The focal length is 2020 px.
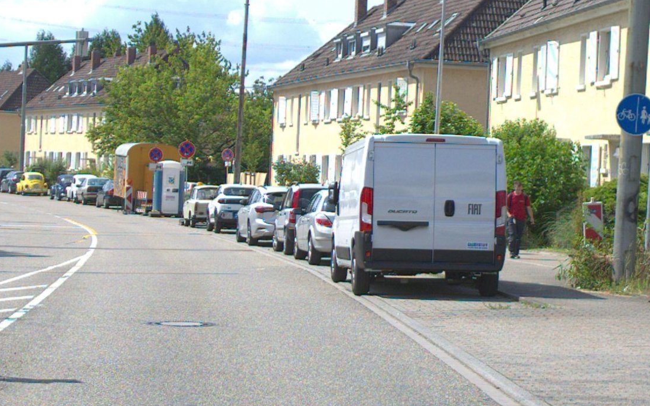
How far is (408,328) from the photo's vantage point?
2185cm

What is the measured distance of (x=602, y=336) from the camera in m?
21.2

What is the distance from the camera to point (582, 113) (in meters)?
55.9

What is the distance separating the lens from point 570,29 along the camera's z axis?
2271 inches

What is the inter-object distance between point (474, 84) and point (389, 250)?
163ft

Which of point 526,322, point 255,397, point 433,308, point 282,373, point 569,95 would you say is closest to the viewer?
point 255,397

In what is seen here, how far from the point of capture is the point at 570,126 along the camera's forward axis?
187 feet

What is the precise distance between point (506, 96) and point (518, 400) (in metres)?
62.5

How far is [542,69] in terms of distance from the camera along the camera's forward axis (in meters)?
61.1

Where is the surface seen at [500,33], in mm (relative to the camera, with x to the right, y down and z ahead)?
(6685, -6407, 77290)

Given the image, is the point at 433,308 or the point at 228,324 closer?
the point at 228,324

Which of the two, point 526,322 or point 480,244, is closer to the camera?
point 526,322

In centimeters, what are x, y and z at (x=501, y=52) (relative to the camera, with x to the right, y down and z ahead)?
(668, -565, 7678)

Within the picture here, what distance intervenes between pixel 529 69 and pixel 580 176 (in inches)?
506

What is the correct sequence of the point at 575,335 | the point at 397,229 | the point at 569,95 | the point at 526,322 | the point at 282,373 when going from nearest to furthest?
the point at 282,373 → the point at 575,335 → the point at 526,322 → the point at 397,229 → the point at 569,95

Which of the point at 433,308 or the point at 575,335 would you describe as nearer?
the point at 575,335

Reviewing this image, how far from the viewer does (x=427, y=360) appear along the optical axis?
703 inches

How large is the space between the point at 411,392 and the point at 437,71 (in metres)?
62.1

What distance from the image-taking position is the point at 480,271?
2758cm

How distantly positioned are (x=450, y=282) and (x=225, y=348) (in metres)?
9.95

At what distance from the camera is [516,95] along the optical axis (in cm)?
6462

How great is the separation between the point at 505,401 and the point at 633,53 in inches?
1455

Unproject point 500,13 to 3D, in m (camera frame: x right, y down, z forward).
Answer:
(6.76, -7.22, 77.95)
